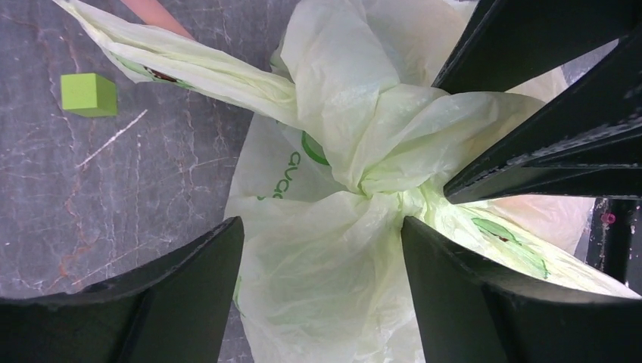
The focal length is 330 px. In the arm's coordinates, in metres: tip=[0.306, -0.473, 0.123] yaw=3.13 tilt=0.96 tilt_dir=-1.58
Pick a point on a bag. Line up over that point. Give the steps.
Bag: at (334, 272)
Spot straight below the gripper: (321, 223)
Gap right in the image ≈ 0.005 m
Gap up in the image ≈ -0.021 m
Image right, in the arm's axes = (cos(yaw), sin(yaw)) = (cos(3.13), sin(3.13)) = (-1.000, 0.012)
Image up, in the arm's axes = (-sin(yaw), cos(yaw)) = (-0.012, -1.000)
Move = gap right × image right + gap up × image up = 0.005 × (-1.000, 0.012) + (-0.021) × (-0.012, -1.000) = (-0.005, 0.021) m
Target = tip + move = (0.306, -0.473) + (-0.005, 0.021) = (0.301, -0.452) m
Length of the move = √((-0.005)² + 0.021²) = 0.022 m
Lined up before moving (within 0.02 m)? 0.022 ≥ 0.02, so no
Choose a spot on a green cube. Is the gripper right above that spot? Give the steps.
Green cube: at (88, 94)
Spot straight below the gripper: (321, 223)
Gap right in the image ≈ -0.164 m
Gap up in the image ≈ 0.087 m
Image right, in the arm's axes = (cos(yaw), sin(yaw)) = (cos(3.13), sin(3.13)) = (-1.000, 0.012)
Image up, in the arm's axes = (-sin(yaw), cos(yaw)) = (-0.012, -1.000)
Move = gap right × image right + gap up × image up = -0.164 × (-1.000, 0.012) + 0.087 × (-0.012, -1.000) = (0.163, -0.089) m
Target = tip + move = (0.306, -0.473) + (0.163, -0.089) = (0.469, -0.562) m
Length of the move = √(0.163² + (-0.089)²) = 0.186 m
Lined up (within 0.02 m)? 0.186 ≥ 0.02, so no
